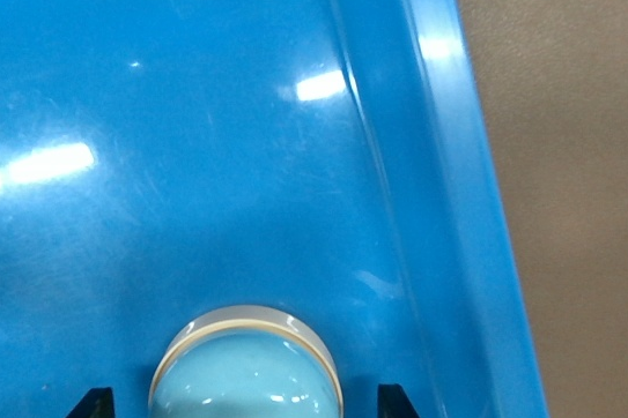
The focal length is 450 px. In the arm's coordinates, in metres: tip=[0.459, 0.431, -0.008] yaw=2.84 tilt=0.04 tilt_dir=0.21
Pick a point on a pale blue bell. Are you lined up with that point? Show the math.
Pale blue bell: at (246, 410)
Going straight down, the gripper lands at: (246, 394)
Offset right in the picture ≈ 0.004 m
Offset up in the picture ≈ 0.016 m (measured parallel to the ground, though from here the point appears below the landing spot)
Picture right, in the arm's axes = (cos(yaw), sin(yaw)) = (cos(2.84), sin(2.84)) = (-0.955, 0.297)
Picture up, in the arm's axes = (-sin(yaw), cos(yaw)) = (-0.297, -0.955)
Move = offset right × picture right + offset up × picture up = 0.004 × (-0.955, 0.297) + 0.016 × (-0.297, -0.955) = (-0.009, -0.014) m
New position = tip + move = (0.459, 0.431) + (-0.009, -0.014) = (0.450, 0.417) m
Length of the move = √((-0.009)² + (-0.014)²) = 0.017 m
Lined up (within 0.02 m)? 0.017 < 0.02, so yes
